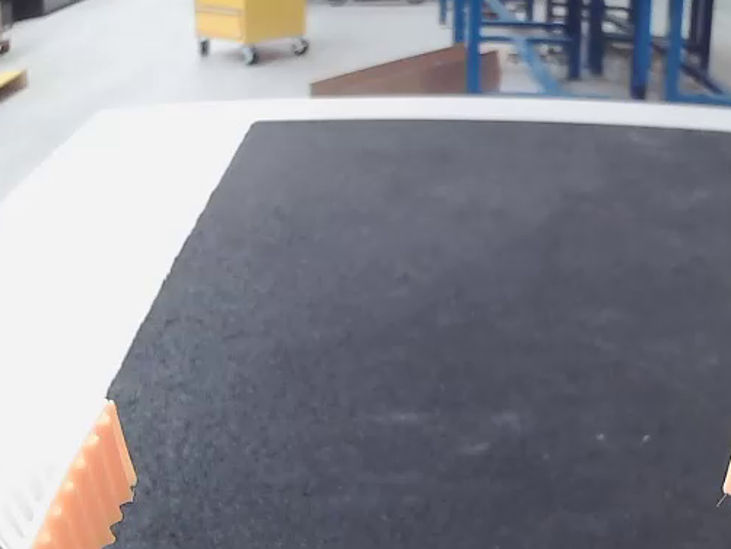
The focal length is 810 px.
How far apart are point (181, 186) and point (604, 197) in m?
0.41

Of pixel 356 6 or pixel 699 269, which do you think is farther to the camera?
pixel 356 6

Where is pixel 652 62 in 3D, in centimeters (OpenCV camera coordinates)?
(146.5, -111.1, 382.5)

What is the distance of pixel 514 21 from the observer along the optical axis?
15.393ft

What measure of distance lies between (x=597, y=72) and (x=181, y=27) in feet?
11.67

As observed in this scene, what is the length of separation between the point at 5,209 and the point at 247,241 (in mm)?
320

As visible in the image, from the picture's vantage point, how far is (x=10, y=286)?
623 mm

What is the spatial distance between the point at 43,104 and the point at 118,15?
10.462ft

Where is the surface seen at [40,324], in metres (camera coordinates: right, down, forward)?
(-0.250, 0.037, 0.563)

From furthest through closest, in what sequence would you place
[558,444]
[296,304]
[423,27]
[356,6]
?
[356,6] → [423,27] → [296,304] → [558,444]

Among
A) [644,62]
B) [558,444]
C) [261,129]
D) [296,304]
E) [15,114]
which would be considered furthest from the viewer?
[15,114]

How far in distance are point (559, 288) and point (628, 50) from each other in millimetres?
4511

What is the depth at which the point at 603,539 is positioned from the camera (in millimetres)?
350

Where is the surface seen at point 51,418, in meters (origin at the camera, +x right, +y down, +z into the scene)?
(-0.200, 0.088, 0.461)

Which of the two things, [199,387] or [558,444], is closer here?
[558,444]

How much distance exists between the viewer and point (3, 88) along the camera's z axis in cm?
484.8

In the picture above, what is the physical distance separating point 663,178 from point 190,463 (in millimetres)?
570

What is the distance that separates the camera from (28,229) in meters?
0.72

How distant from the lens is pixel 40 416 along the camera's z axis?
1.523ft

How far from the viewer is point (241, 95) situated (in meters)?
4.13

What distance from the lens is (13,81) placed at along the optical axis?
4.91 metres

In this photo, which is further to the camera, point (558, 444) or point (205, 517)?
point (558, 444)

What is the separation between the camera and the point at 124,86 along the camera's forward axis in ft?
14.70
